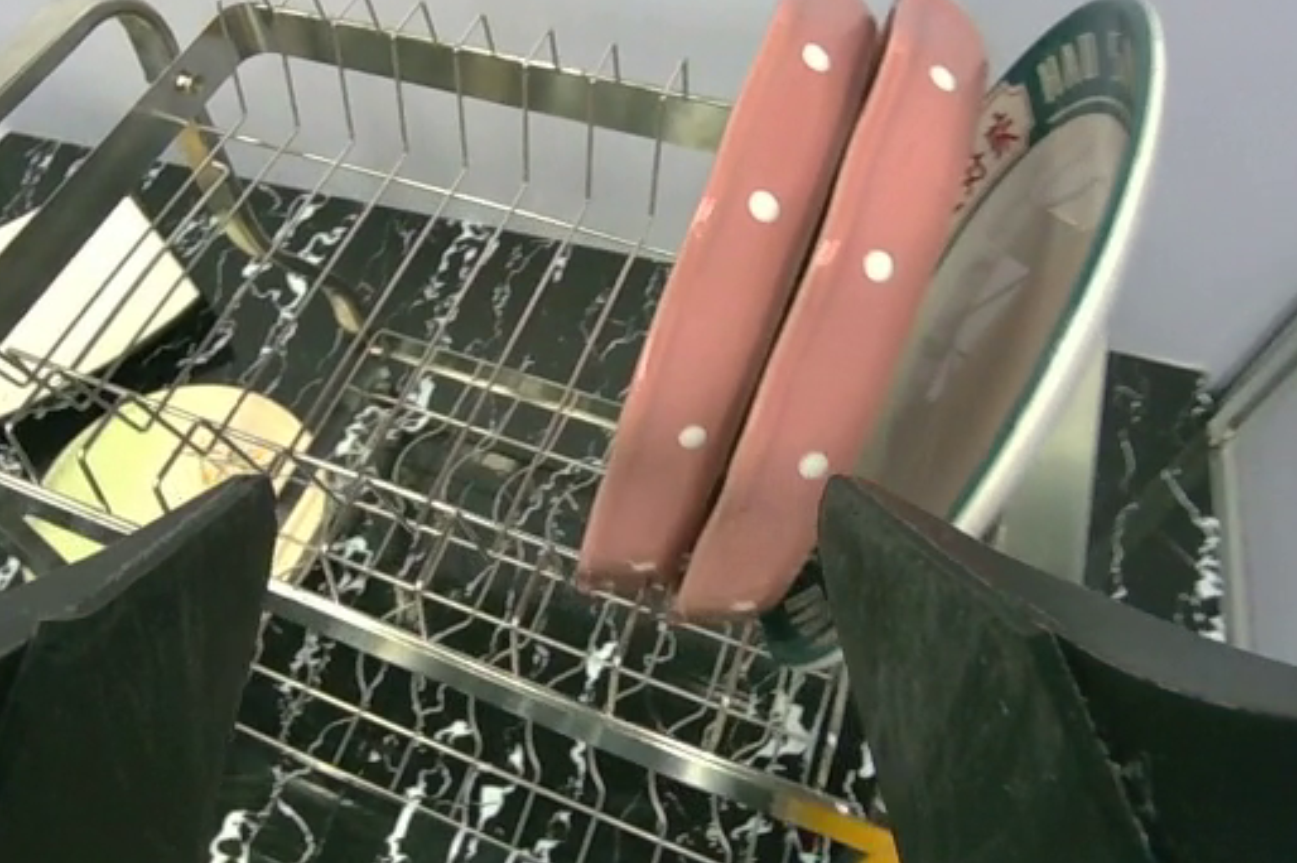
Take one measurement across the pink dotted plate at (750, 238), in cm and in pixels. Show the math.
True size: about 2.5 cm
Edges: (676, 259), (785, 300)
Apparent size = sqrt((785 - 676)^2 + (300 - 259)^2) = 116 px
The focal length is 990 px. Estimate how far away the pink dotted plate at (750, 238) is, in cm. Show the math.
Depth = focal length * true size / apparent size = 990 * 2.5 / 116 = 21.3 cm
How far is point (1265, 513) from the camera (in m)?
0.67
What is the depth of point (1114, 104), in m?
0.25
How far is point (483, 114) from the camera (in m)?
0.77
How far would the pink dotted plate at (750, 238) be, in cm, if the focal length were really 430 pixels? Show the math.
Depth = focal length * true size / apparent size = 430 * 2.5 / 116 = 9.3 cm
